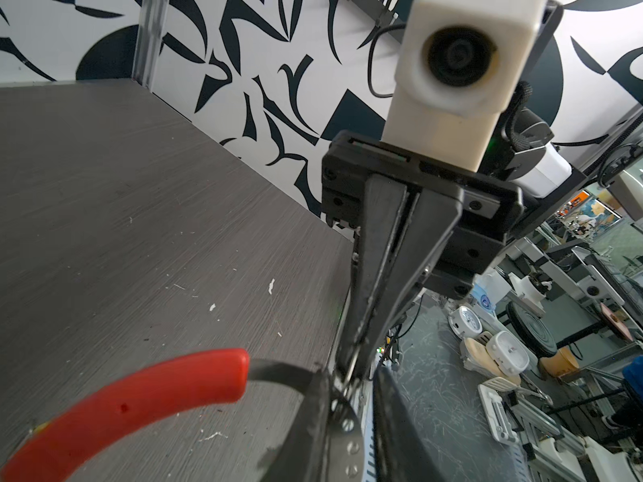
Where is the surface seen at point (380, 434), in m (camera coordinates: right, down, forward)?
(0.015, 0.044, 0.067)

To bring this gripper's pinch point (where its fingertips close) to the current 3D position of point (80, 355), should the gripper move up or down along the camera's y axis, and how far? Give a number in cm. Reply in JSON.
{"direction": "down", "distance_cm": 7.2}

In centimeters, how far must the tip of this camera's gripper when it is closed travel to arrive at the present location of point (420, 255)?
5.4

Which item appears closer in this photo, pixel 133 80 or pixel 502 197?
pixel 502 197

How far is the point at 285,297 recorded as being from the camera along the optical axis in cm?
52.9

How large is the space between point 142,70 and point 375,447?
951 mm

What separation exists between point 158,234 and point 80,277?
11.6 centimetres

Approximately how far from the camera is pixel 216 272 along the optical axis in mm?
489

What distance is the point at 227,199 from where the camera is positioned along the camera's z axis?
0.621 metres

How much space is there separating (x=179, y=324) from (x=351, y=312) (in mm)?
380

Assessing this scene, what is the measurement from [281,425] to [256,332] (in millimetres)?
130

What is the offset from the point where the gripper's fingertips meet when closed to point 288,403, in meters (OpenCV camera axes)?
(-0.055, 0.174, 0.315)

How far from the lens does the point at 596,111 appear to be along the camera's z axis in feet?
1.662

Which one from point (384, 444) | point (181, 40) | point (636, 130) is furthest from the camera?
point (181, 40)

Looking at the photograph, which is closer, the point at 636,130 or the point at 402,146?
the point at 402,146

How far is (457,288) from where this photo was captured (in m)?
0.154

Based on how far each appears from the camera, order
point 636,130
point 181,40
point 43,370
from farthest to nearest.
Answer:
point 181,40 > point 636,130 > point 43,370

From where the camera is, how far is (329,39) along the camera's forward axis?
0.599 m

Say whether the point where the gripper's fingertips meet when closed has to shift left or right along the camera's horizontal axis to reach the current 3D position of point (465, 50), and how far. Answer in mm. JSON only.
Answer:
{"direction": "right", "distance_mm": 30}

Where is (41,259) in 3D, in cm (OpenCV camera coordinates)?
(-34.6, 2.0, 38.2)

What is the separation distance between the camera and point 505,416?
0.589 m

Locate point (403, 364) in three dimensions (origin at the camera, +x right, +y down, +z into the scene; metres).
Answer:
(0.177, 0.244, 0.563)

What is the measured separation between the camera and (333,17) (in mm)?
576

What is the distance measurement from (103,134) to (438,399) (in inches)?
32.63

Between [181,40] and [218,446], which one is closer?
[218,446]

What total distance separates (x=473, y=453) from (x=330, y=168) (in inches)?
24.78

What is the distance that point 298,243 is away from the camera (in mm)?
647
